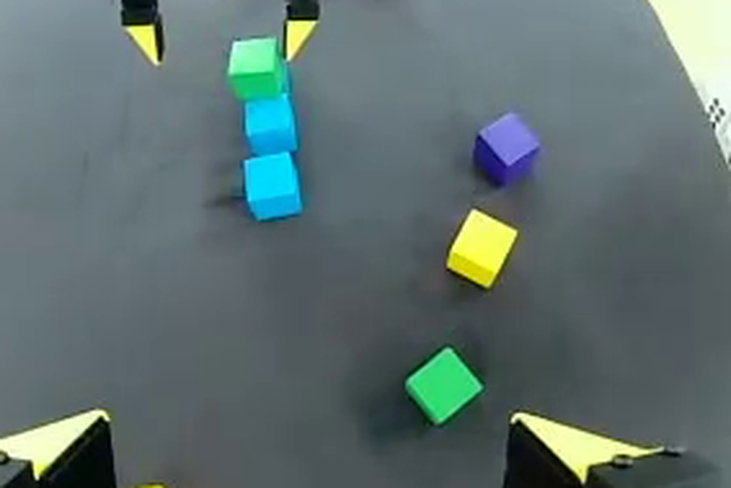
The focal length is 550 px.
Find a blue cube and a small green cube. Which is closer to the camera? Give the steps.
Blue cube: at (272, 179), depth ≈ 34.2 cm
Small green cube: at (445, 380), depth ≈ 27.8 cm
Comparison: 27.8 < 34.2
Answer: small green cube
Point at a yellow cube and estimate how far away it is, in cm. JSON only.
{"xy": [484, 238], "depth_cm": 30.5}
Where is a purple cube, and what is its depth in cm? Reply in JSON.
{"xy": [507, 148], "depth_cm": 32.5}
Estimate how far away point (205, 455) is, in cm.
30.8
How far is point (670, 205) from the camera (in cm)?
32.1
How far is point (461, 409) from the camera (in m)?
0.297
